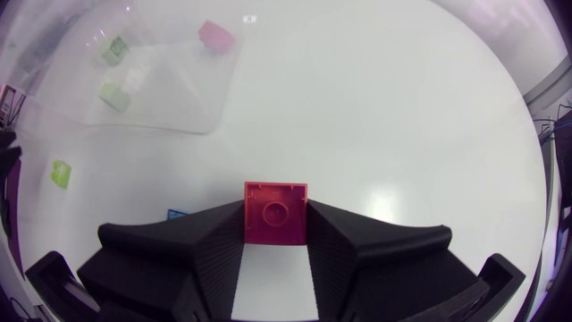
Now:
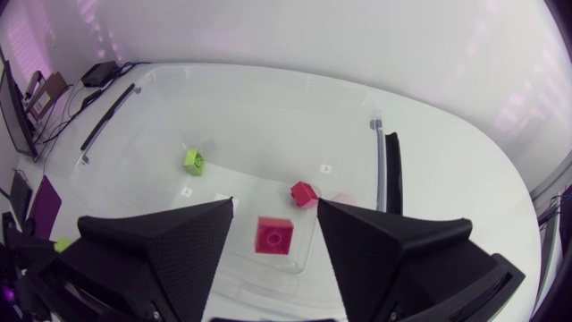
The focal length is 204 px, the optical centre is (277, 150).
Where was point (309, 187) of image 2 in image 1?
[220, 27]
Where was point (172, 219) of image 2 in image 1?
on the gripper
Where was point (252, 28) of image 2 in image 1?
out of view
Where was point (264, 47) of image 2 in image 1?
out of view
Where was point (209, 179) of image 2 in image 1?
[127, 62]
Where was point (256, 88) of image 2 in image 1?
out of view
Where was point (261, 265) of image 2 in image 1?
[167, 129]
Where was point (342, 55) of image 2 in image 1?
out of view
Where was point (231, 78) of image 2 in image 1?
out of view
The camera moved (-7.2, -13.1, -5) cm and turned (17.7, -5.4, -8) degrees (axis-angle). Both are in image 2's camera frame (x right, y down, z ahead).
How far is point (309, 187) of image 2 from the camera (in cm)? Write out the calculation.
Match in image 1: (220, 27)
Lens distortion: too large to triangulate
Depth by eye ≈ 28.2 cm
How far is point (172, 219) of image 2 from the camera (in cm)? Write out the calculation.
Match in image 1: it moves with the camera, so can't triangulate
Depth by eye ≈ 6.4 cm
